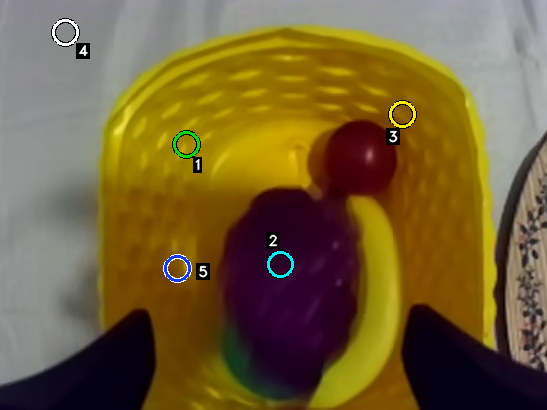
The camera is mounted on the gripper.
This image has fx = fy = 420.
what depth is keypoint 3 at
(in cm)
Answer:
24.4 centimeters.
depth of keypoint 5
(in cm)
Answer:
27.0 centimeters.
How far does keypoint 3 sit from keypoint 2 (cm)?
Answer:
11.8 centimeters.
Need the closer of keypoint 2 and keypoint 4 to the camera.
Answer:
Keypoint 2.
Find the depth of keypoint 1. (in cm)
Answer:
27.3 centimeters.
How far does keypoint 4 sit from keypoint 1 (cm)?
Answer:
20.3 centimeters.
